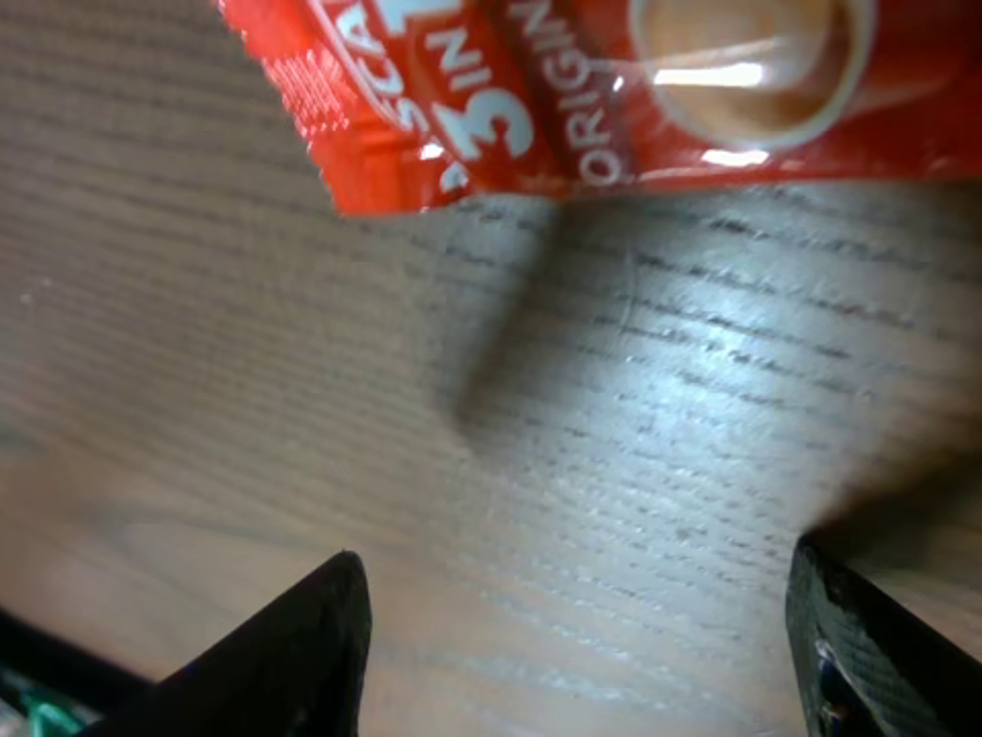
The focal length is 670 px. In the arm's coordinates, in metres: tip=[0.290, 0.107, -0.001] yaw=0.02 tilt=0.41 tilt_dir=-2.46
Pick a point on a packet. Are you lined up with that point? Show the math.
Packet: pixel (551, 99)
Going straight down, the gripper lands at: (602, 524)
Gap right in the picture ≈ -0.003 m
Gap up in the picture ≈ 0.069 m
Picture right, in the arm's axes = (cos(yaw), sin(yaw)) = (cos(0.02), sin(0.02)) = (1.000, 0.020)
Picture up, in the arm's axes = (-sin(yaw), cos(yaw)) = (-0.020, 1.000)
Move = gap right × picture right + gap up × picture up = -0.003 × (1.000, 0.020) + 0.069 × (-0.020, 1.000) = (-0.004, 0.069) m
Goal = tip + move = (0.290, 0.107) + (-0.004, 0.069) = (0.286, 0.176) m
Distance to move = √((-0.004)² + 0.069²) = 0.069 m
Lined up (within 0.02 m)? 0.069 ≥ 0.02, so no
